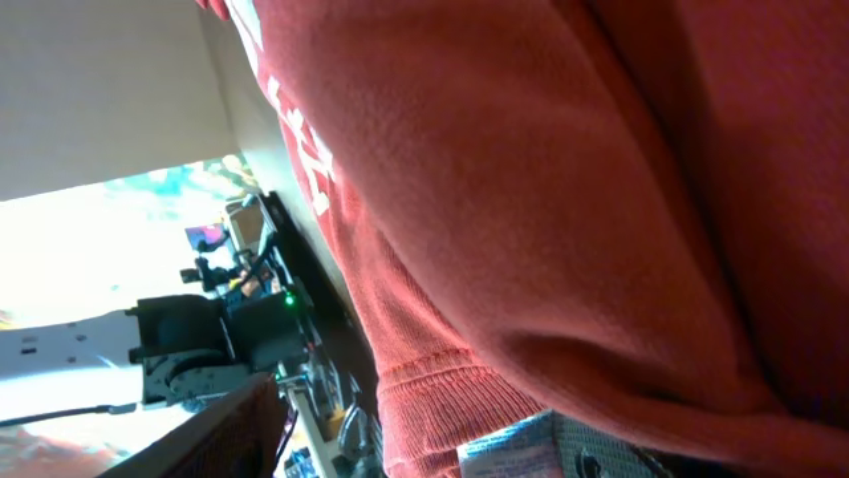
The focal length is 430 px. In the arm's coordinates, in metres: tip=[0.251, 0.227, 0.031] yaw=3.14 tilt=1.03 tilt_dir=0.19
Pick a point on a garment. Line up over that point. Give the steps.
Garment: pixel (641, 270)
Spot straight below the gripper: (475, 367)
Offset right in the image ≈ 0.024 m
Offset up in the image ≈ 0.040 m
Image right, in the arm's axes = (cos(yaw), sin(yaw)) = (cos(3.14), sin(3.14)) = (-1.000, 0.002)
Image up, in the arm's axes = (-sin(yaw), cos(yaw)) = (-0.002, -1.000)
Move = offset right * image right + offset up * image up = 0.024 * (-1.000, 0.002) + 0.040 * (-0.002, -1.000) = (-0.024, -0.040) m
Target = tip + move = (0.251, 0.227) + (-0.024, -0.040) = (0.227, 0.187) m
Distance to move = sqrt((-0.024)^2 + (-0.040)^2) = 0.047 m
Lined up before moving (within 0.02 m)? 0.047 >= 0.02, so no
